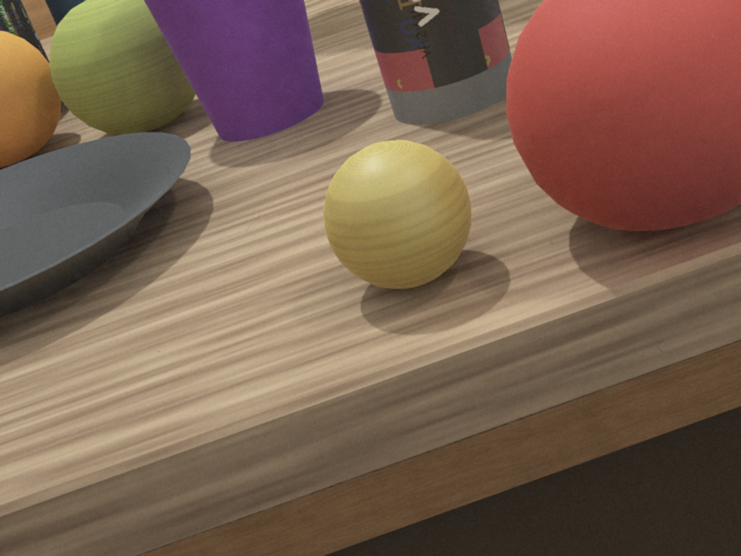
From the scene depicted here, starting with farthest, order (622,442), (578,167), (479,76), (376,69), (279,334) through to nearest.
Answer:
1. (622,442)
2. (376,69)
3. (479,76)
4. (279,334)
5. (578,167)

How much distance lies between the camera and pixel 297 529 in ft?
4.242

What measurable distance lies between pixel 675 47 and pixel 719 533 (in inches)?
41.44

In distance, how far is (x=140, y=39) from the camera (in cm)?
48.4

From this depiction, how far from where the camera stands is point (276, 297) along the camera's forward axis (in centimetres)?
30.3

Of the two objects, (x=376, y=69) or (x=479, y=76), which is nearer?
(x=479, y=76)

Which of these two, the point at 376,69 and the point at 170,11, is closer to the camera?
the point at 170,11

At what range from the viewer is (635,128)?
228 mm

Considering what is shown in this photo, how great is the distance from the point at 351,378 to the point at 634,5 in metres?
0.116

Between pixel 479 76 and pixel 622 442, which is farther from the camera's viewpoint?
pixel 622 442

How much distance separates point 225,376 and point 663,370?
1106 mm

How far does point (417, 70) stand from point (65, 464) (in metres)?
0.217

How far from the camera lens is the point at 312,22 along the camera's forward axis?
0.652 m

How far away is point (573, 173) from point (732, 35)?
0.049 meters

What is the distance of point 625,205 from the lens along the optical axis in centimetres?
24.3

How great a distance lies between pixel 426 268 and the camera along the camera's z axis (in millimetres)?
265

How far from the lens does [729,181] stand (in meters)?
0.236

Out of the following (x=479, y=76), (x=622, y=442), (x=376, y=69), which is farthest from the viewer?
(x=622, y=442)

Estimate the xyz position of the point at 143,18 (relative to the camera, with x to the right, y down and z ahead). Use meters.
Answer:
(-0.116, -0.132, 0.488)

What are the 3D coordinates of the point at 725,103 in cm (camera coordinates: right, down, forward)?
(8.3, -4.1, 22.4)

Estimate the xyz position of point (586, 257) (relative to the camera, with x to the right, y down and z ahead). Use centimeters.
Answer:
(6.0, -0.6, 26.7)

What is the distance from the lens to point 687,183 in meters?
0.234

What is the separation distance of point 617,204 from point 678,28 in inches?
1.78
